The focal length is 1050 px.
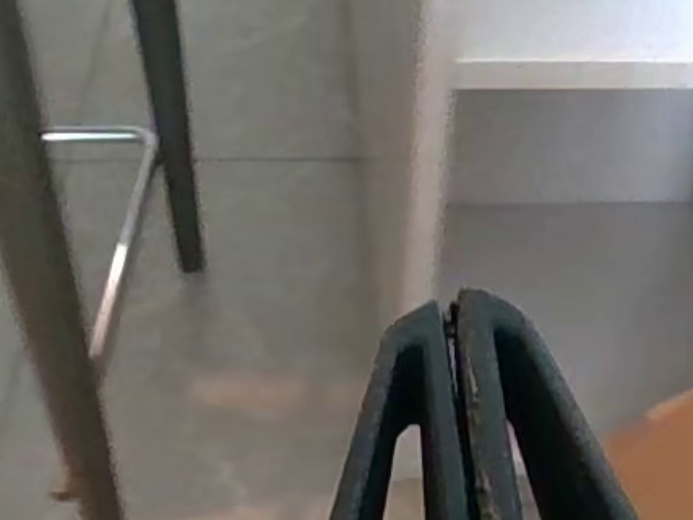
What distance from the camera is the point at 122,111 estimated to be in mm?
1404

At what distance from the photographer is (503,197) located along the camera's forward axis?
1039 millimetres

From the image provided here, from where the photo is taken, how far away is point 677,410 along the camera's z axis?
0.726m

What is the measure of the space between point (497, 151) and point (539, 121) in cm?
5.0

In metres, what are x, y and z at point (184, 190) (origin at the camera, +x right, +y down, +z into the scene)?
(-0.162, -0.068, 1.077)

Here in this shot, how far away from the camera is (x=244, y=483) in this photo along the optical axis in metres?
0.926

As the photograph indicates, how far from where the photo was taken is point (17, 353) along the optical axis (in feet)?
3.453

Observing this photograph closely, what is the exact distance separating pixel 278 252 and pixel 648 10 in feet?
2.076

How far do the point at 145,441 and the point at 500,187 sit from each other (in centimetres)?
41.8

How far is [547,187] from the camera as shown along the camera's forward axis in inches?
40.38

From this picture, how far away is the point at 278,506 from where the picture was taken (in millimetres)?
907

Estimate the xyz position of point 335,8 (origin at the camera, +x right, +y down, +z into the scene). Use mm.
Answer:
(-13, -370, 1602)

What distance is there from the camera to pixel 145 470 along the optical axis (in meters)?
0.939

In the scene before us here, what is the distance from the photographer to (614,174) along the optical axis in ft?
3.338

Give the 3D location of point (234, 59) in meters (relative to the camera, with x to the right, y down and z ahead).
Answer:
(-0.152, -0.275, 1.491)

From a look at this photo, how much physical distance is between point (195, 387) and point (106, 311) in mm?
129
